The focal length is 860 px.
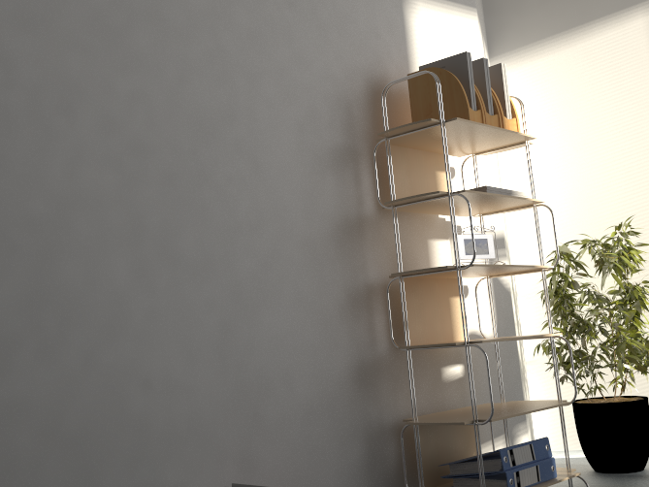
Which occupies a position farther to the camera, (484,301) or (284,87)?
(484,301)

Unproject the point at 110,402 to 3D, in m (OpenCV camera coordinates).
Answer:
(-0.55, 0.41, 2.22)

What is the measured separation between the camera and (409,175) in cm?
326

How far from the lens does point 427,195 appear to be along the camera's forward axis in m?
2.88

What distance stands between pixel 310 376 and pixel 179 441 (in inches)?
22.1

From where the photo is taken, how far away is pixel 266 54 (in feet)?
9.35

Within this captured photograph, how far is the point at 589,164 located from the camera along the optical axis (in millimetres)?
4562

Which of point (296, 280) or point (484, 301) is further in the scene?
point (484, 301)

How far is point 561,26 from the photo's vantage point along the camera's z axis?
4.66 meters

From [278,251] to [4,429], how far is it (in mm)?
1050

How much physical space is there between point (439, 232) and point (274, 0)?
116cm

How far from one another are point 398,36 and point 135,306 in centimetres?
172

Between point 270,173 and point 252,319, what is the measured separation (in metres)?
0.49

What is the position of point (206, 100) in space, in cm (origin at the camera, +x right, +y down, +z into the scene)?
(-36, -44, 262)

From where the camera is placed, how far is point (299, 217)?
2.86m

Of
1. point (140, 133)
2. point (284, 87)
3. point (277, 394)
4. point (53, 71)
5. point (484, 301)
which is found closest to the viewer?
point (53, 71)

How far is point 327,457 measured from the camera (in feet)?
9.20

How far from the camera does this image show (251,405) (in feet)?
8.50

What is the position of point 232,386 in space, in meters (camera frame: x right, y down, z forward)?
(-0.27, 0.42, 2.54)

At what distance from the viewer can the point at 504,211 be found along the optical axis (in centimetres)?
340

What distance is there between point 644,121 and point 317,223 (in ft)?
7.82

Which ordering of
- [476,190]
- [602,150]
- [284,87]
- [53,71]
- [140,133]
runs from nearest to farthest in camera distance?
1. [53,71]
2. [140,133]
3. [284,87]
4. [476,190]
5. [602,150]

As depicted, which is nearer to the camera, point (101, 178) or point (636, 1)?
point (101, 178)
